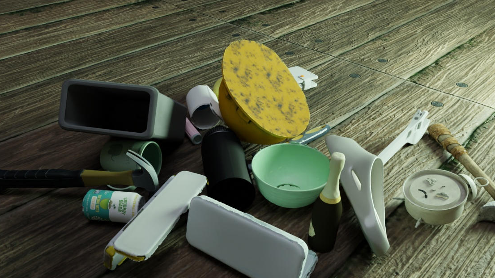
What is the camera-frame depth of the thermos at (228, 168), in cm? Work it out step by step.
Opposite edges: (216, 126), (241, 211)
Real size across the view ≈ 17.6 cm
Apparent size = √((241 - 216)² + (211 - 126)²) = 89 px
Focal length ≈ 410 px
Depth = focal length · real size / apparent size = 410 · 17.6 / 89 = 81.1 cm
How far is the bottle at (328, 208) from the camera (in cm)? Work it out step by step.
Opposite edges: (340, 152), (317, 251)
Real size across the view ≈ 16.1 cm
Apparent size = √((340 - 317)² + (251 - 152)²) = 102 px
Depth = focal length · real size / apparent size = 410 · 16.1 / 102 = 64.7 cm
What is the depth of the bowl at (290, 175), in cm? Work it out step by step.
Opposite edges: (251, 168), (329, 168)
Real size across the view ≈ 14.8 cm
Apparent size = 329 - 251 = 78 px
Depth = focal length · real size / apparent size = 410 · 14.8 / 78 = 77.8 cm
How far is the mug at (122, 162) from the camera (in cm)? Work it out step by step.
Opposite edges: (100, 163), (161, 163)
Real size across the view ≈ 12.4 cm
Apparent size = 161 - 100 = 61 px
Depth = focal length · real size / apparent size = 410 · 12.4 / 61 = 83.3 cm
